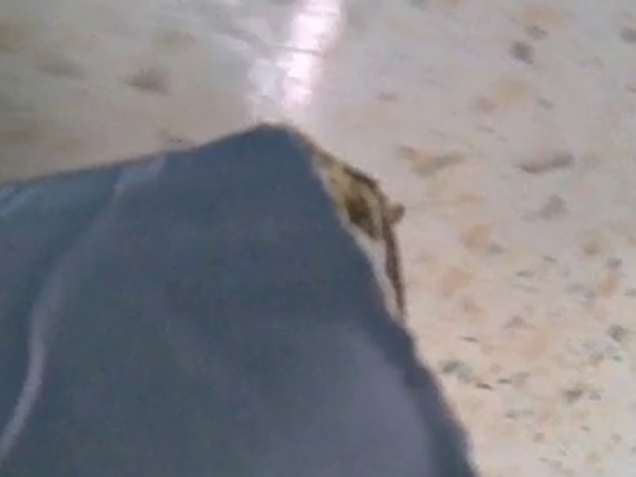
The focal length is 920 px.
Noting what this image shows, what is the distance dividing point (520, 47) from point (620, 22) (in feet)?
0.037

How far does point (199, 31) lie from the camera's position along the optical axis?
74mm

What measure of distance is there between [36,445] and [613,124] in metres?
0.069

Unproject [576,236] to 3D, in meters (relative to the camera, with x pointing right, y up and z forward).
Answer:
(0.029, 0.000, 0.105)

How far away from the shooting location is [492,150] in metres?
0.093

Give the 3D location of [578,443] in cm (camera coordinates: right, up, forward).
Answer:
(3.7, -2.9, 12.9)

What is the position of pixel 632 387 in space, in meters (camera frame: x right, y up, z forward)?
(0.043, -0.021, 0.127)

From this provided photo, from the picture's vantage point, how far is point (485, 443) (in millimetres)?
120

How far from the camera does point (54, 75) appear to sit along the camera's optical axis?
0.071 meters

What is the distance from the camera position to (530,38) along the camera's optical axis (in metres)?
0.087

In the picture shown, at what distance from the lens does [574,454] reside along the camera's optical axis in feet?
0.428

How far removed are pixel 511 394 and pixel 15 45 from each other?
7.6 cm

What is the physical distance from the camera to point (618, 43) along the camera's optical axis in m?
0.091

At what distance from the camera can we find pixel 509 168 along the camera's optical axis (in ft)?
0.312

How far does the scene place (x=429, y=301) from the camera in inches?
4.01
